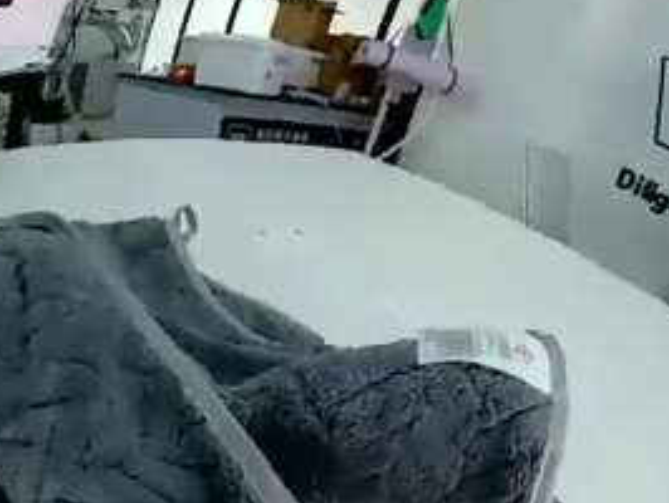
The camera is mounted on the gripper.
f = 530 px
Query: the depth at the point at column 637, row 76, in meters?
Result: It's 2.449 meters away.
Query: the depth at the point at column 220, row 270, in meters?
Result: It's 0.418 meters away.
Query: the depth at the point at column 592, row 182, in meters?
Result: It's 2.649 meters away.
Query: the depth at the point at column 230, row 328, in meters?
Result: It's 0.291 meters away.
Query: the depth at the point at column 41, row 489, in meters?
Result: It's 0.144 meters away.
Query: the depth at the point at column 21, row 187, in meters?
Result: It's 0.549 meters away.
